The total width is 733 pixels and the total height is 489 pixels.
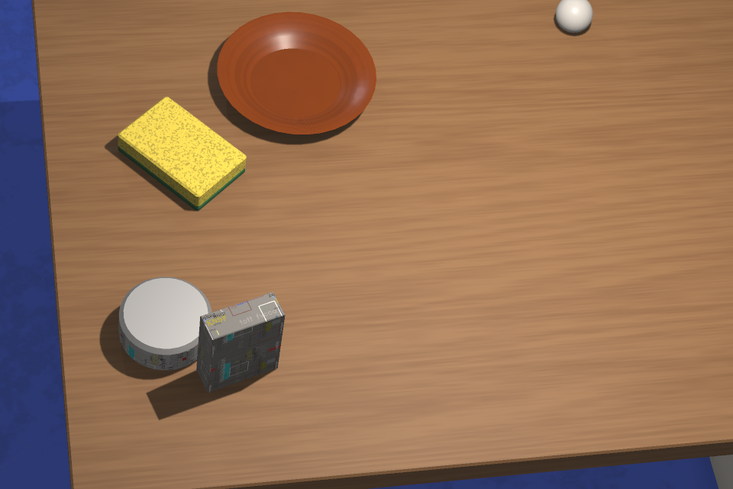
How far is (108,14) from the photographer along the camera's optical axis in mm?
1939

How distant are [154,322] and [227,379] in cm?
8.4

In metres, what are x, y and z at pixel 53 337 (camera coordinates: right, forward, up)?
(-0.426, 2.520, -0.126)

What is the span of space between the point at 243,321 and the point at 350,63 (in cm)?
39.9

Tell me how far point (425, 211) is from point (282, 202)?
14.2 centimetres

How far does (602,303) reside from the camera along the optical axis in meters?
1.798

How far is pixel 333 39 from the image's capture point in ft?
6.351

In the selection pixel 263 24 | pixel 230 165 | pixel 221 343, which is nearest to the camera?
pixel 221 343

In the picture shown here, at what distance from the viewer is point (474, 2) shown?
2.008m

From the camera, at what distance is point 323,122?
6.138ft

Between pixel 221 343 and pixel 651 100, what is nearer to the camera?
pixel 221 343

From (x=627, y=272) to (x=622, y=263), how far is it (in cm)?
1.0

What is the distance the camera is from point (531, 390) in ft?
5.683

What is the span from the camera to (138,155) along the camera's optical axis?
181.5 cm

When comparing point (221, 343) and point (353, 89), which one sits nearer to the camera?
point (221, 343)

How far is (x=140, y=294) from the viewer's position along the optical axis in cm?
170.2

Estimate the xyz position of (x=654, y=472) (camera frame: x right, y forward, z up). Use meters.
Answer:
(0.389, 2.505, -0.308)

